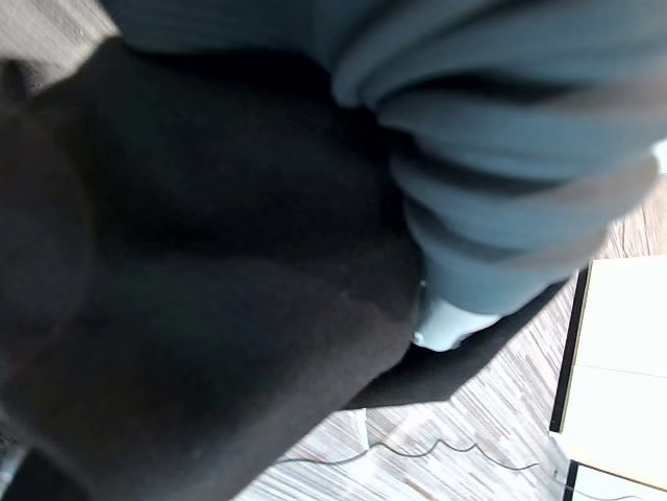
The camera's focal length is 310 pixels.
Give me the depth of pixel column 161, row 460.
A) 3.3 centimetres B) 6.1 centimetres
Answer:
B
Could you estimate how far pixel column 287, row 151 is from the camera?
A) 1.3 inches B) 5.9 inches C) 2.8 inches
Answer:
C
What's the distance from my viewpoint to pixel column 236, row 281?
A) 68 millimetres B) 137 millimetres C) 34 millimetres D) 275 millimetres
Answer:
A
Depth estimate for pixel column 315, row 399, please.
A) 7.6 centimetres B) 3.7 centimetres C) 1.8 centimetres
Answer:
A
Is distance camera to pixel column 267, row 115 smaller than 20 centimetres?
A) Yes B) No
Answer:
A
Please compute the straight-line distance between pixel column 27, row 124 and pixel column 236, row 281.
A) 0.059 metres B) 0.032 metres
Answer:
A
